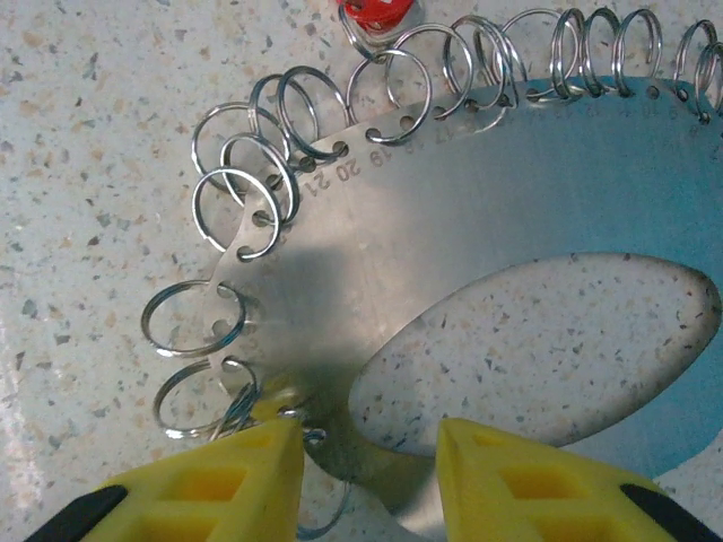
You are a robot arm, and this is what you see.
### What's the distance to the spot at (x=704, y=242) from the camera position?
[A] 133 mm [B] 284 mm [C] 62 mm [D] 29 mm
A

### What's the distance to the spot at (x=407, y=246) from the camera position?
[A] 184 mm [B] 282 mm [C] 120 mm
C

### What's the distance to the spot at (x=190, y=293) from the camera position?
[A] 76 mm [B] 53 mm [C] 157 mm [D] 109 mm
D

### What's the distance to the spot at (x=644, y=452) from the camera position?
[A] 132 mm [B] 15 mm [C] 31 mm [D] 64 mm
A

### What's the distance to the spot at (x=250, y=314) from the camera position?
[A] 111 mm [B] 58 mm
A

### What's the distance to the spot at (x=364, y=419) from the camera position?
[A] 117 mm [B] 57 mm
A

